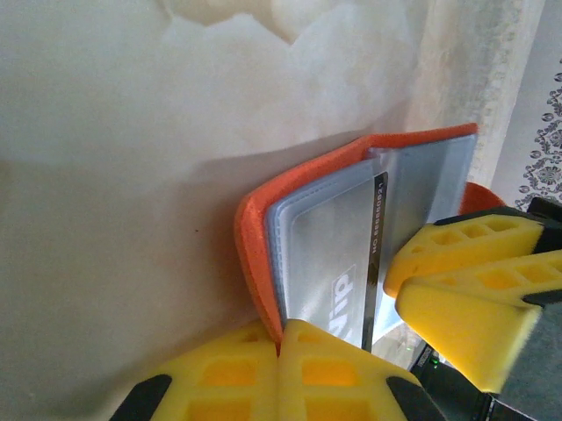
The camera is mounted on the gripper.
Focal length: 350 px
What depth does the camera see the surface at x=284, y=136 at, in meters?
0.090m

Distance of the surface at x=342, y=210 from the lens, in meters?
0.101m

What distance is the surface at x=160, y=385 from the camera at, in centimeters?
6.1cm

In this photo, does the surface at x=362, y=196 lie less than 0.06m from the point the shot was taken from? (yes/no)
No

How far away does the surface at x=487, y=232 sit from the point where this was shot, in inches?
5.4in

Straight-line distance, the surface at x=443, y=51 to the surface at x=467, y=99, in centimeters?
8.9cm

